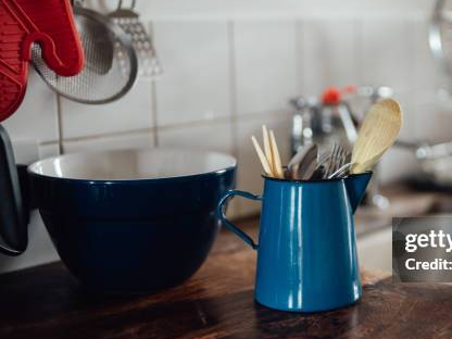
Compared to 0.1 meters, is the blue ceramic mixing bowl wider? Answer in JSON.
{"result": true}
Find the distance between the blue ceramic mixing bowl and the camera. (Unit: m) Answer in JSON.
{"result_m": 1.50}
